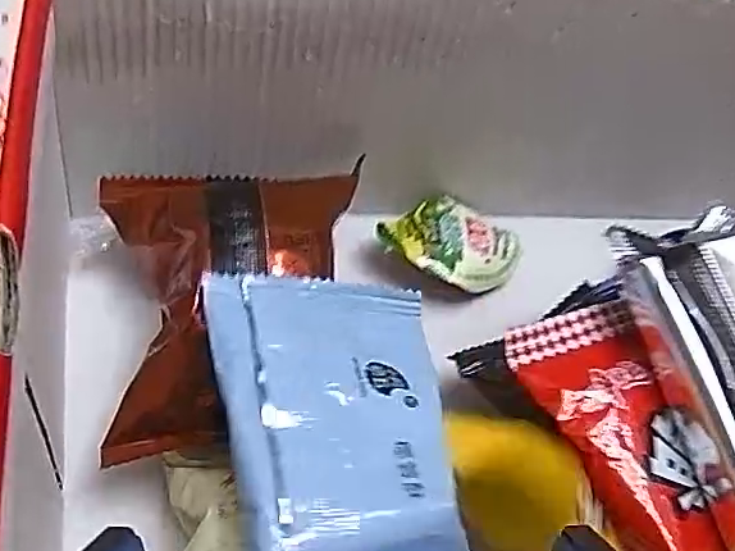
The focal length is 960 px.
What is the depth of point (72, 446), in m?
0.28
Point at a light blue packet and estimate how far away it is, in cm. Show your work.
Pixel: (328, 379)
Endpoints: (230, 443), (440, 417)
Size in the image = √((440 − 230)² + (443 − 417)²) = 212 px
Real size ≈ 5.1 cm
Distance = focal length × real size ÷ size in the image = 960 × 5.1 ÷ 212 = 23.1 cm
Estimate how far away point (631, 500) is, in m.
0.24
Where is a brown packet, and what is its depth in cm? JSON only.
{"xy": [185, 230], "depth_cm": 26.9}
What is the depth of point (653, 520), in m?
0.24
